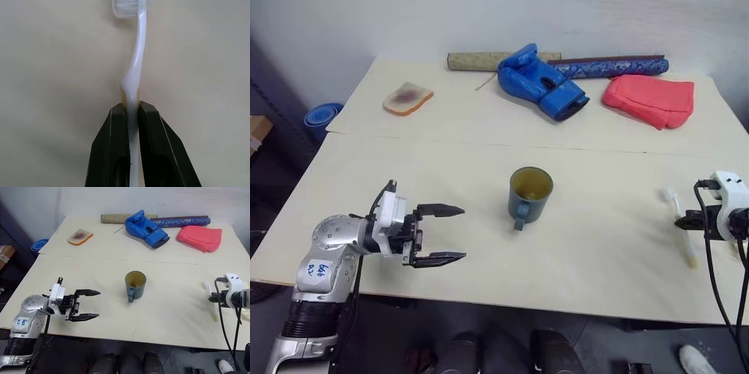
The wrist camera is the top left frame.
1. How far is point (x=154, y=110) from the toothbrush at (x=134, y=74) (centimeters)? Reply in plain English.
The direct distance between point (x=154, y=110) and the toothbrush at (x=134, y=74) works out to 2.5 cm.
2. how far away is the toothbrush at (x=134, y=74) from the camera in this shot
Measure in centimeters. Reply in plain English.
The camera depth at the toothbrush at (x=134, y=74) is 9.0 cm.
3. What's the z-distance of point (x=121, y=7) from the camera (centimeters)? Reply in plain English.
From the look of it, point (x=121, y=7) is 9.4 cm from the camera.
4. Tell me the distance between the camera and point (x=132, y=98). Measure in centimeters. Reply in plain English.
The distance from the camera to point (x=132, y=98) comes out to 8.7 cm.
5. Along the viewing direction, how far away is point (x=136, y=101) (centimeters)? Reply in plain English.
Relative to the camera, point (x=136, y=101) sits at a depth of 8.7 cm.
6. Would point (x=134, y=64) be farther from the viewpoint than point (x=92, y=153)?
yes
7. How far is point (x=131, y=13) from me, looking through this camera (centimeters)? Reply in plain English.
In this image, the depth of point (x=131, y=13) is roughly 9.4 cm.
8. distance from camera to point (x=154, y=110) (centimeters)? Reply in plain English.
The distance between the lens and point (x=154, y=110) is 7.6 cm.
